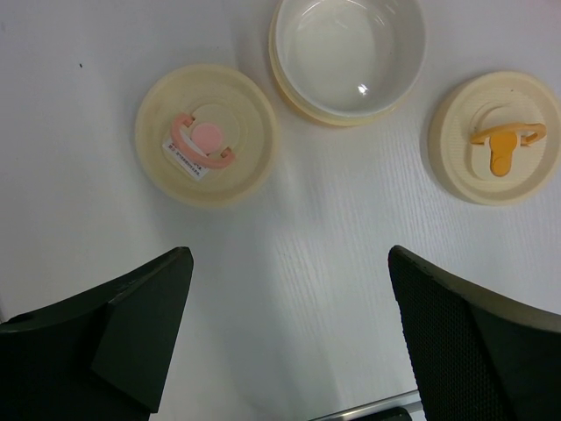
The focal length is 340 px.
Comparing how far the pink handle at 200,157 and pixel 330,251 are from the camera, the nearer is the pink handle at 200,157.
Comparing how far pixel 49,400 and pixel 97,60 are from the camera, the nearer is pixel 49,400.
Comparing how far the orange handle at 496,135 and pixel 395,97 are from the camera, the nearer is pixel 395,97.
